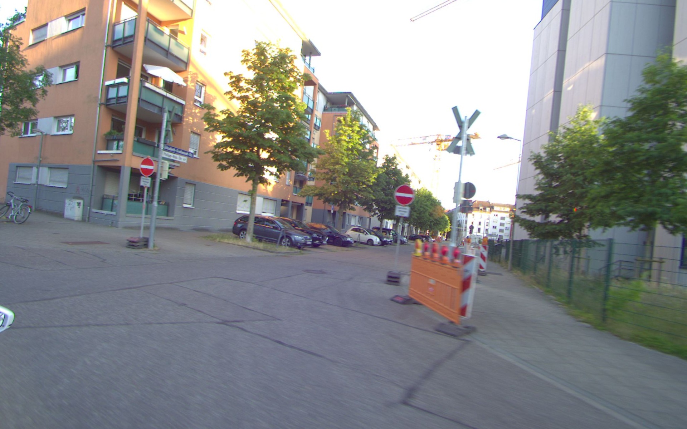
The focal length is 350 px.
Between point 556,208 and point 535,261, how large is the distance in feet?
14.1

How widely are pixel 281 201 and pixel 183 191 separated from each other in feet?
41.1

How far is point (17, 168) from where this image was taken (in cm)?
2245

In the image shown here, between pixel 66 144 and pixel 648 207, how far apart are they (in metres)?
25.9

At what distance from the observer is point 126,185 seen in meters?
16.4

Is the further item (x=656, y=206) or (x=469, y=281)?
(x=656, y=206)

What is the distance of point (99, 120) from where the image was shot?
17612 millimetres

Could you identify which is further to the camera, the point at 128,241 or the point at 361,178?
the point at 361,178

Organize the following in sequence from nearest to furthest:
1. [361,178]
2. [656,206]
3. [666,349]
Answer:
[666,349]
[656,206]
[361,178]

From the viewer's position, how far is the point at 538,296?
10287 mm

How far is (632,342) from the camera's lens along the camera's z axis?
241 inches

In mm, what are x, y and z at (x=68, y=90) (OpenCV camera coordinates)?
(-15226, -7097, 19457)

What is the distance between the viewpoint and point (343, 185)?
93.0 feet

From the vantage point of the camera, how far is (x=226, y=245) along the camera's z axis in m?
15.9

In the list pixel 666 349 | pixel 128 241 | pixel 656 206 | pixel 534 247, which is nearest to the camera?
pixel 666 349

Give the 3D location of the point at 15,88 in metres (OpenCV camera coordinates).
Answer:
(-12.87, -5.12, 13.80)

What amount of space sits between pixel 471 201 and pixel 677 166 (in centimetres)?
567

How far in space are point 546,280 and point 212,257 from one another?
11567mm

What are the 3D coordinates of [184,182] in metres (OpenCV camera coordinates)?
(-8.97, -2.23, 19.70)

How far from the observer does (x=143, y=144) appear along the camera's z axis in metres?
17.2

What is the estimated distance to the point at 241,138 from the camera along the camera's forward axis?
15.2 meters

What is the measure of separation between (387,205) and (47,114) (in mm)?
30164

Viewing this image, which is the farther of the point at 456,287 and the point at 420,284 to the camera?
the point at 420,284
